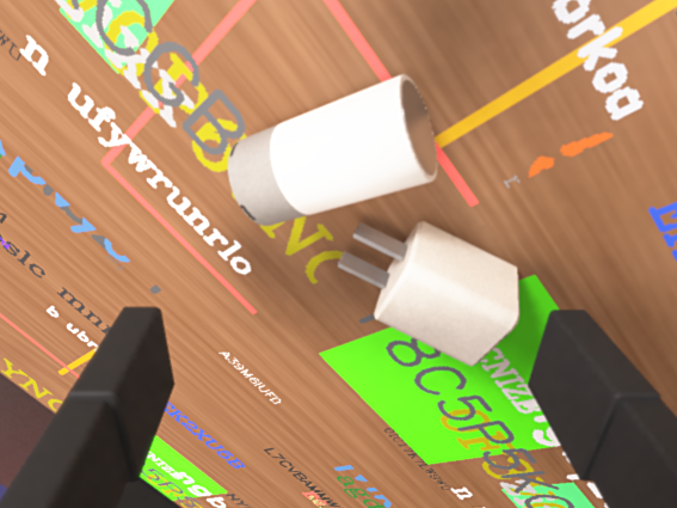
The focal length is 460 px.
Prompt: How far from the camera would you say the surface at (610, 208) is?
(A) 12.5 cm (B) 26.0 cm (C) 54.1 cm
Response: (A) 12.5 cm

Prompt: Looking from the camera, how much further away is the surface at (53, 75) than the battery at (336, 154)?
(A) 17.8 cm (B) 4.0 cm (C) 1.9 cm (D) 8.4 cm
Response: (B) 4.0 cm

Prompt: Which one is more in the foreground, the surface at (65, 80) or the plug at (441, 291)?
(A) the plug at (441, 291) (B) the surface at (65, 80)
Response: (A) the plug at (441, 291)

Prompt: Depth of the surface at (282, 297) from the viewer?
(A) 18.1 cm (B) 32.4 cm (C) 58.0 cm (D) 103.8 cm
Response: (A) 18.1 cm

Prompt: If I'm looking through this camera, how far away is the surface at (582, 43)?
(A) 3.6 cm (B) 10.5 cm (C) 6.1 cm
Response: (B) 10.5 cm

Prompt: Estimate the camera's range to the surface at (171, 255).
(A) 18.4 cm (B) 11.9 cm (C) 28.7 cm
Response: (A) 18.4 cm

